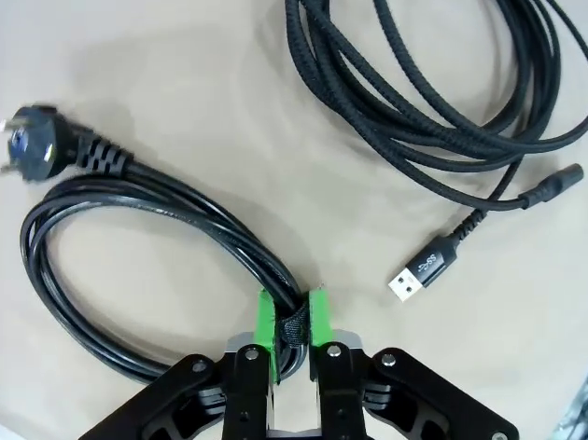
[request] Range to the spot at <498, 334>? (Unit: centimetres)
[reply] 16.4 cm
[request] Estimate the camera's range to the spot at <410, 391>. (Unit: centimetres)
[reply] 9.0 cm
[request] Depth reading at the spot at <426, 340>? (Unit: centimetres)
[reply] 16.2 cm
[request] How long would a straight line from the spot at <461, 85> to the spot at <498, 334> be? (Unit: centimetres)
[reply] 13.8 cm
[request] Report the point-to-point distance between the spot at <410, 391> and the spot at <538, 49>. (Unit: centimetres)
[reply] 16.3 cm
